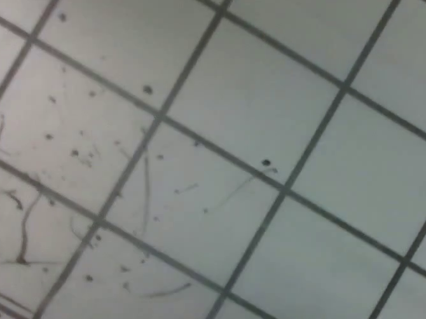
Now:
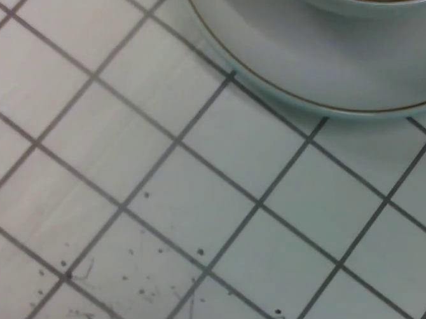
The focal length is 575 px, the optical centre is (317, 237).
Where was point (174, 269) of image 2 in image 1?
[115, 118]
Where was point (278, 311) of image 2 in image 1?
[266, 161]
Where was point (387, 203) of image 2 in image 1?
out of view
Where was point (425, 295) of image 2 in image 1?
out of view
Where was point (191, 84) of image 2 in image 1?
out of view
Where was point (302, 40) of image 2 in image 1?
out of view
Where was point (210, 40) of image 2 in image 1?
out of view
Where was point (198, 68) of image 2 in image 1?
out of view
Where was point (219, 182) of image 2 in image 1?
out of view
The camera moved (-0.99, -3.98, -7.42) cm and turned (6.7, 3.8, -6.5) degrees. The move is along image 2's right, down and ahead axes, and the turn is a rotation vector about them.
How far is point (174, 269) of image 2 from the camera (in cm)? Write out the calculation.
Same point in image 1: (115, 118)
Lens distortion: small
With the camera's turn undone = (115, 118) rotated by (-6.7, -3.8, 6.5) degrees = (87, 160)
Parallax in y = 160 − 269 = -109 px
Pixels from centre = 160 − 237 = -77 px
Depth = (focal length × move down − pixels from centre × move ahead) ÷ parallax = (575 × (-3.98) − (-77) × (-7.42)) ÷ (-109) = (-2288.5 − 571.34) ÷ (-109) = -2859.84 ÷ (-109) = 26.2 cm
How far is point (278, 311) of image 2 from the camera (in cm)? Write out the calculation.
Same point in image 1: (266, 161)
Lens distortion: small
With the camera's turn undone = (266, 161) rotated by (-6.7, -3.8, 6.5) degrees = (233, 221)
Parallax in y = 221 − 311 = -90 px
Pixels from centre = 221 − 237 = -16 px
Depth = (focal length × move down − pixels from centre × move ahead) ÷ parallax = (575 × (-3.98) − (-16) × (-7.42)) ÷ (-90) = (-2288.5 − 118.72) ÷ (-90) = -2407.22 ÷ (-90) = 26.7 cm
